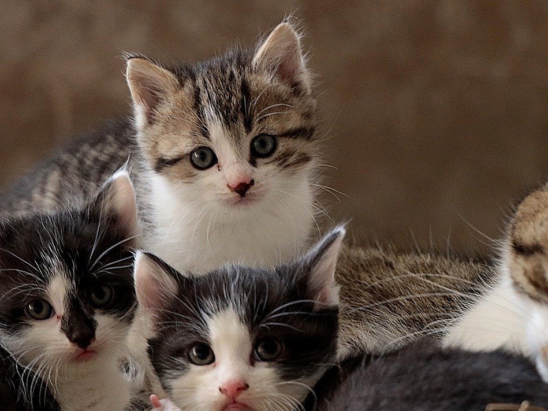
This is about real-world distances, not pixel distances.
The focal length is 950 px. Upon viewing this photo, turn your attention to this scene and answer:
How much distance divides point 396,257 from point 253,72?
80 centimetres

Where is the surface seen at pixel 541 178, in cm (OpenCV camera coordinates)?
(83, -8, 292)

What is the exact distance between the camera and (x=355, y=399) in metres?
2.03

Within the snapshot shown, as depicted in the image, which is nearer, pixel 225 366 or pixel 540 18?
pixel 225 366

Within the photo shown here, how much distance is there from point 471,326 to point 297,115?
3.59 ft

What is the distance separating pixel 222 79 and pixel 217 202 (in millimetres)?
452

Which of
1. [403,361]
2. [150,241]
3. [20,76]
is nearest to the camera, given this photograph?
[403,361]

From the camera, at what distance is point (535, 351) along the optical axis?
2.17 metres

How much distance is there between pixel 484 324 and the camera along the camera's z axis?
7.96 feet

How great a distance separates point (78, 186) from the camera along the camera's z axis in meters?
3.39

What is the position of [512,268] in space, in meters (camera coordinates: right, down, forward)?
(0.60, 0.16, 2.38)

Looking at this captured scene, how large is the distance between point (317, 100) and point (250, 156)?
511 millimetres

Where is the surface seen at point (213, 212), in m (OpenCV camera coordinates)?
(-0.19, 0.02, 3.06)

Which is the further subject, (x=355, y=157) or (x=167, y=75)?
(x=355, y=157)

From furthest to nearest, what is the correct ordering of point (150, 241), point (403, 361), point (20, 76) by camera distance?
1. point (20, 76)
2. point (150, 241)
3. point (403, 361)

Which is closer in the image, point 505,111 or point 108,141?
point 108,141

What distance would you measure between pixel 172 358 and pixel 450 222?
3.82 m

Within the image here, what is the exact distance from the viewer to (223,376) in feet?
7.43

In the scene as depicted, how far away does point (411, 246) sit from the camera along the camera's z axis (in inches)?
144

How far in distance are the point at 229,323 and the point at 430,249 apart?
135cm

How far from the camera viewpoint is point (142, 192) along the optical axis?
335cm

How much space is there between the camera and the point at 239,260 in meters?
3.07

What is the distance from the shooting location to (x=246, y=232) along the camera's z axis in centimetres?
308
